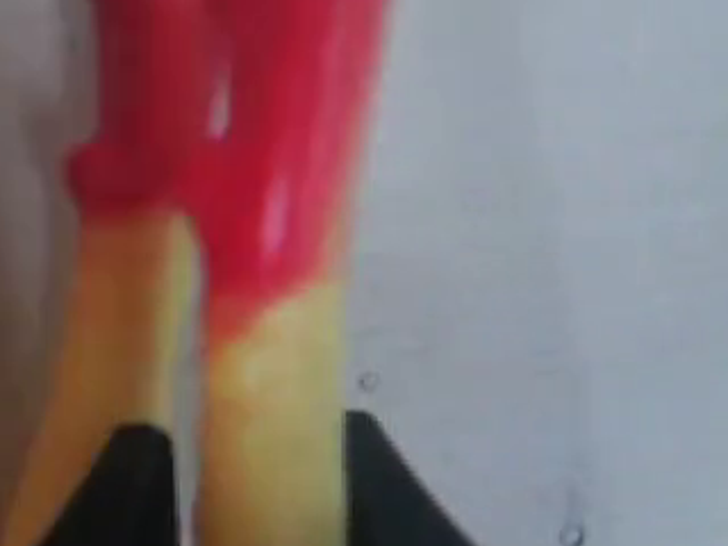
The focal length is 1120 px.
Input: What's the z-distance of the spot at pixel (604, 258) from the camera (cm)? A rough figure will do. Just the number.
Output: 16
Input: How far is the spot at pixel (94, 492) from where the picture was taken (cm)? A rough figure will do. Just the number.
Output: 10
Input: Assess if the spot at pixel (726, 526) is at a larger distance from the camera than the spot at pixel (37, 39).
Output: yep
